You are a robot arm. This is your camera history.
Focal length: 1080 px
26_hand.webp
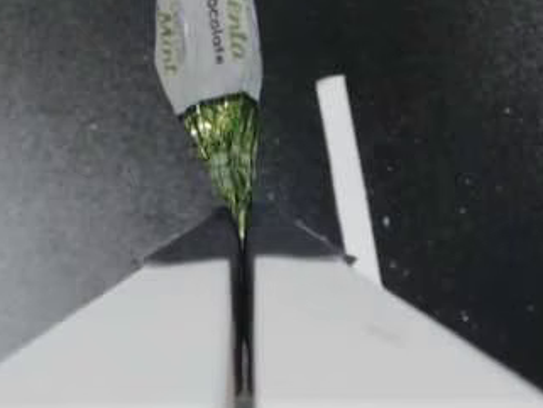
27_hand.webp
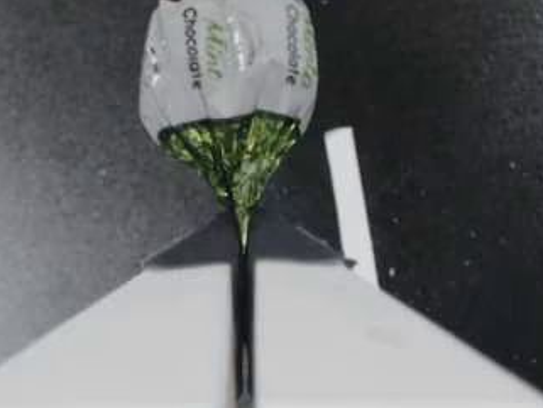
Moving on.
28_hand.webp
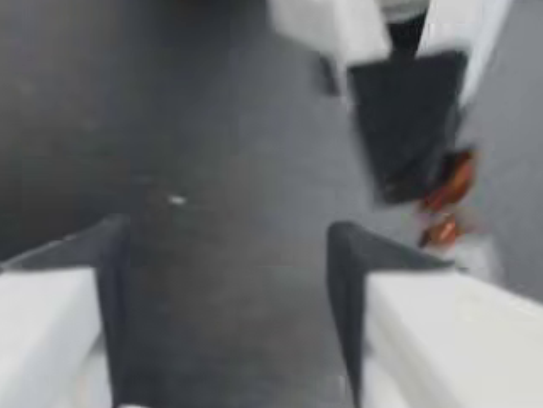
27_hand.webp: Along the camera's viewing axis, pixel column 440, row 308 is 39.3 cm out.
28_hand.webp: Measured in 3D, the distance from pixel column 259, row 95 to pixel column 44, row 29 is 12.2 cm.
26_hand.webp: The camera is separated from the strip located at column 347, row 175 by 40.3 cm.
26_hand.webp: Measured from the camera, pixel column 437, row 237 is 39.2 cm away.
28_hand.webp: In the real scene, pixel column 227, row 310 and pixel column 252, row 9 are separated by 20.8 cm, point to point.
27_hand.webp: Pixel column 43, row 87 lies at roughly 44.3 cm from the camera.
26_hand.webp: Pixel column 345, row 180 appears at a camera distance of 40.3 cm.
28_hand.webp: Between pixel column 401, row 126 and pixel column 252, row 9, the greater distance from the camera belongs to pixel column 252, row 9.
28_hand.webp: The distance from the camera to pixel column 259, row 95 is 59.8 cm.
